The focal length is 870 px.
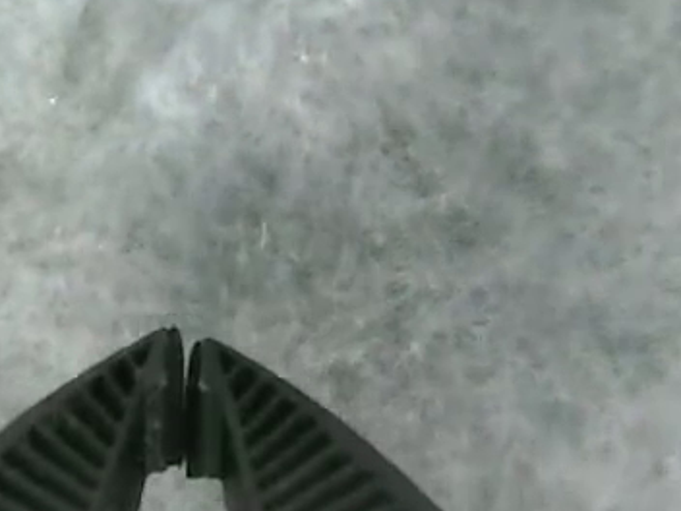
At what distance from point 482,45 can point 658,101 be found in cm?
3.2

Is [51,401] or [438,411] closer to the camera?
[51,401]

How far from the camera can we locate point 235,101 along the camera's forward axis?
0.13 metres

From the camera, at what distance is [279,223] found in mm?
137

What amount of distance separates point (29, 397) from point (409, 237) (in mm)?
65

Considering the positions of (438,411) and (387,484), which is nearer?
(387,484)

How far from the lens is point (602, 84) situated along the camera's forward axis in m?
0.14

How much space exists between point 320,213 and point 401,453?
4.3 cm

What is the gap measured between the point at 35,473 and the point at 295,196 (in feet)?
0.20

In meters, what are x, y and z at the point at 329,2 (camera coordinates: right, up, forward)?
(-0.002, 0.039, 0.133)

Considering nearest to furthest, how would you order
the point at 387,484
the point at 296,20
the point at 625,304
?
the point at 387,484 < the point at 296,20 < the point at 625,304

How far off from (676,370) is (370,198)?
2.45 inches

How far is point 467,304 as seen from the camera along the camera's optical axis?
0.479 feet

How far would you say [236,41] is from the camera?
130mm

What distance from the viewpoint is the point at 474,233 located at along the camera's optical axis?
5.69 inches

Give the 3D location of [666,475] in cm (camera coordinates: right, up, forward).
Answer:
(5.6, -3.8, 16.0)

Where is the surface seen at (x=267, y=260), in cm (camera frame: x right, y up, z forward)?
(-1.1, -0.1, 13.7)

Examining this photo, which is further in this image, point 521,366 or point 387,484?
point 521,366

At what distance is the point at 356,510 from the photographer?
93 mm

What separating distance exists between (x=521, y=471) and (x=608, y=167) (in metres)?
0.05

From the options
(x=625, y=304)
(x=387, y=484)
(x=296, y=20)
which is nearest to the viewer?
(x=387, y=484)

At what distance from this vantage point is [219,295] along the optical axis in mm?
136

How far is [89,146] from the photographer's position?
0.420 feet
